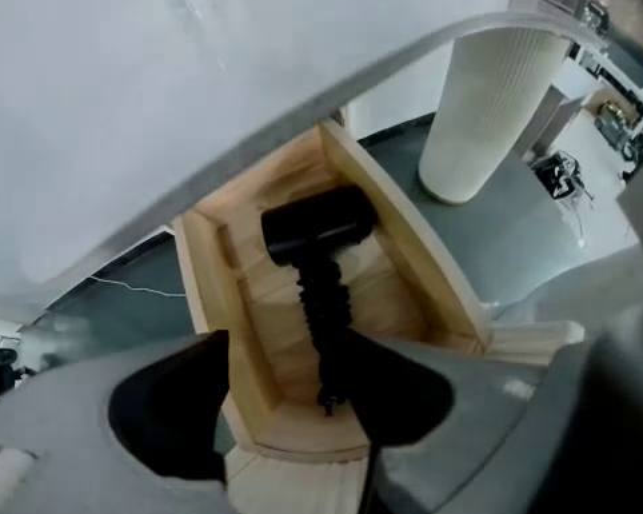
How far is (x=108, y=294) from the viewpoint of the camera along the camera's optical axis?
866 mm

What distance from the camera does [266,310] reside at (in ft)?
0.826

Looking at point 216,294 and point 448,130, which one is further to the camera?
point 448,130

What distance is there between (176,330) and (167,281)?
10.13 inches

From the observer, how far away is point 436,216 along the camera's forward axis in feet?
2.716

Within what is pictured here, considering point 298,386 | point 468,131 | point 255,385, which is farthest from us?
point 468,131

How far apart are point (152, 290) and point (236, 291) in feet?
3.224

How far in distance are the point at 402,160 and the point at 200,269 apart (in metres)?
1.007

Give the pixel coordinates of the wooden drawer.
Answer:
(415, 242)

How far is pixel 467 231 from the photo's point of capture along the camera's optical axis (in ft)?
2.622

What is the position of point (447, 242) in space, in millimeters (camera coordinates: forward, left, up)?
(805, -536, 51)

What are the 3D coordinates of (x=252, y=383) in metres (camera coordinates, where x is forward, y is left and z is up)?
(0.182, 0.065, -0.131)

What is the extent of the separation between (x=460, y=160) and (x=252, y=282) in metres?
0.756

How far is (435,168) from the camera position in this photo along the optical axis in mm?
714

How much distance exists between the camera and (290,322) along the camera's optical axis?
0.801 feet

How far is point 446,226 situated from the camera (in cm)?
81.7

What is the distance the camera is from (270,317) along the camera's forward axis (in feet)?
0.817

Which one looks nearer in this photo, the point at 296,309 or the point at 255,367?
the point at 255,367
